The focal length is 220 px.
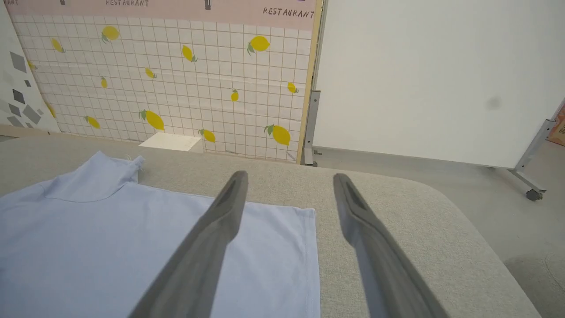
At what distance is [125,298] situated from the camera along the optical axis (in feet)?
0.744

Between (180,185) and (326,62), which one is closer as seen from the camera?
(180,185)

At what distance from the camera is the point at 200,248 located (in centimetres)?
6.3

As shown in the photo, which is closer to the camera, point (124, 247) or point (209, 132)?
point (124, 247)

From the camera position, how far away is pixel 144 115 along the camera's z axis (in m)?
0.950

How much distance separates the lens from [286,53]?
76.1cm

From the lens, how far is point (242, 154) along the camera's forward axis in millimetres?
995

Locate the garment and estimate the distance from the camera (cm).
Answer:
[111,242], 27.8 cm

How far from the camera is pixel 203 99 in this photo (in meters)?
0.883

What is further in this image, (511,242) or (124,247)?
(511,242)

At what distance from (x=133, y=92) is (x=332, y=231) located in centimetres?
98.7

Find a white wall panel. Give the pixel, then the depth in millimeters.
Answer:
(432, 75), 896 millimeters

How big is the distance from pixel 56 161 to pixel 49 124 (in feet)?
3.114

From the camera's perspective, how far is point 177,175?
0.408 meters

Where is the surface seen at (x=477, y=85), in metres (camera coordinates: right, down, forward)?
(0.828, -0.313, 0.894)

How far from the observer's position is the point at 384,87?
0.942 metres

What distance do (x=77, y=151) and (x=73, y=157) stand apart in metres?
0.029

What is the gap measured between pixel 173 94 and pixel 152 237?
0.753 meters

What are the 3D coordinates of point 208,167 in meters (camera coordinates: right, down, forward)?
(-0.150, 0.018, 0.437)
